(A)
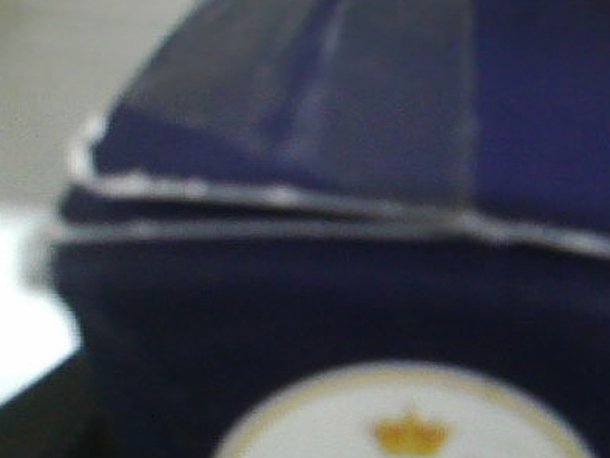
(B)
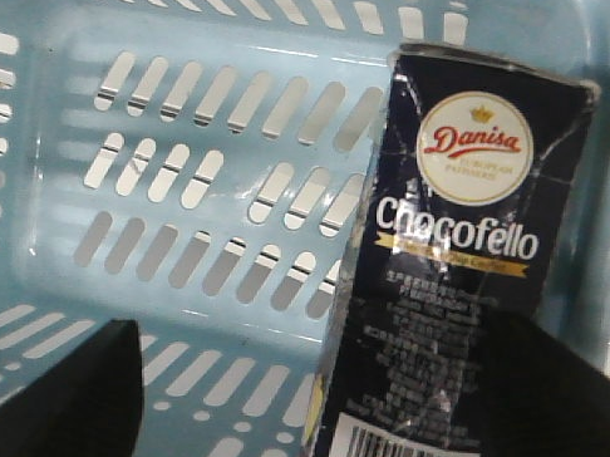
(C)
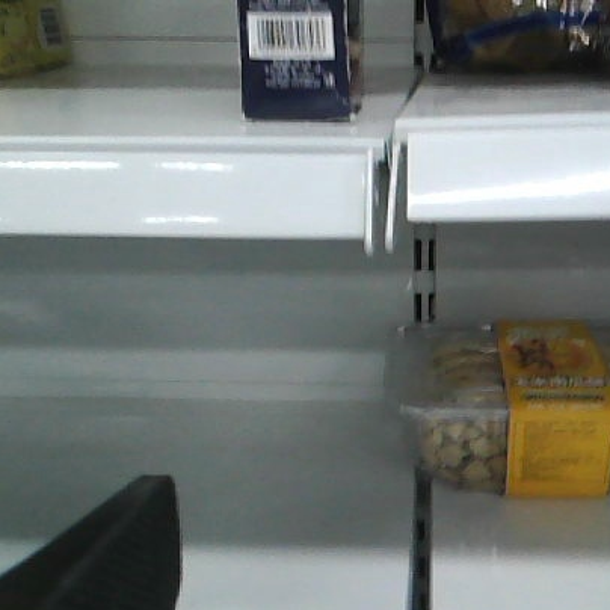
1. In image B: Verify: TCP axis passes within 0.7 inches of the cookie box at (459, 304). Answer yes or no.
No.
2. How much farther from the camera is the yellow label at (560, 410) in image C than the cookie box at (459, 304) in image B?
15.0 inches.
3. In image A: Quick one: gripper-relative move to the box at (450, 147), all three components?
Right: 0.2 inches, up: 2.0 inches and back: 2.0 inches.
